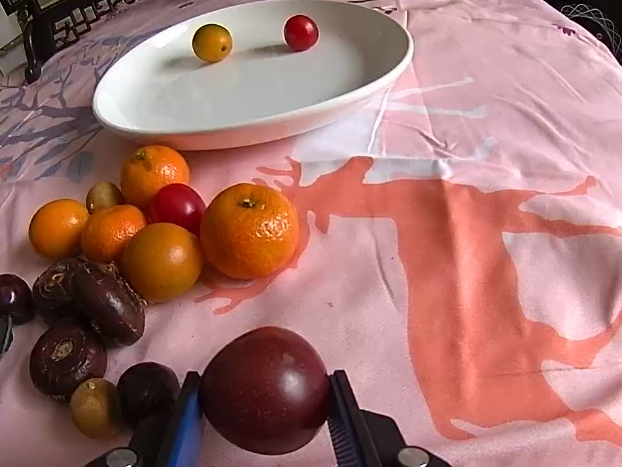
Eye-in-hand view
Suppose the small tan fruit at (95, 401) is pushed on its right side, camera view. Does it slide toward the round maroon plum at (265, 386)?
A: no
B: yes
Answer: A
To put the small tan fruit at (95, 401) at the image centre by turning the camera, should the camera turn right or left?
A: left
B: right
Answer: A
